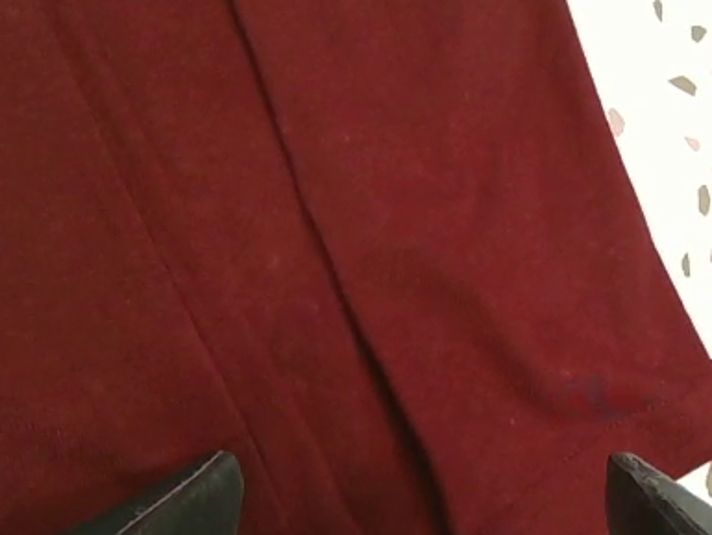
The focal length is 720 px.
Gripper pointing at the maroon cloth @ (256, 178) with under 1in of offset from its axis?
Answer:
Nope
